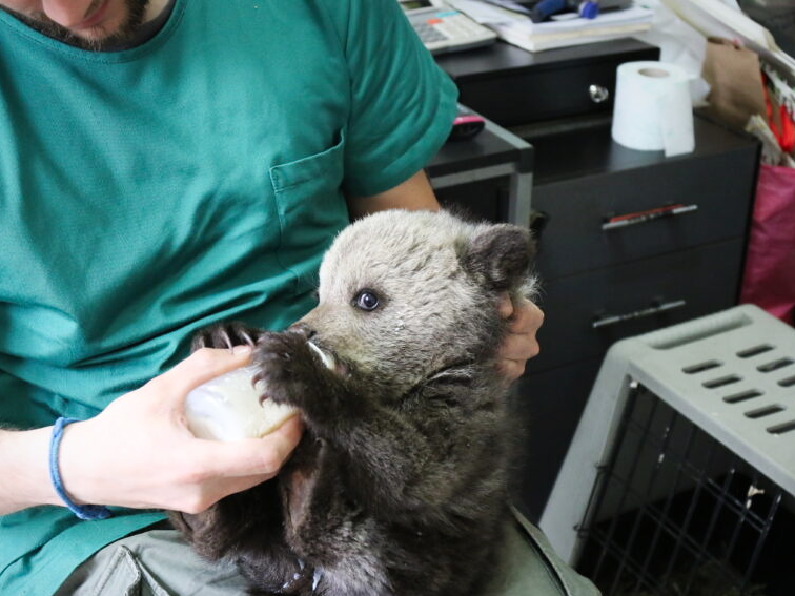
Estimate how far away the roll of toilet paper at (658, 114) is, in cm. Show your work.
Edge pixels: (653, 61), (653, 152)
Actual size ≈ 19.8 cm
Size in pixels = 152 − 61 = 91 px
Focal length ≈ 990 px
Depth = focal length × actual size / size in pixels = 990 × 19.8 / 91 = 215.4 cm
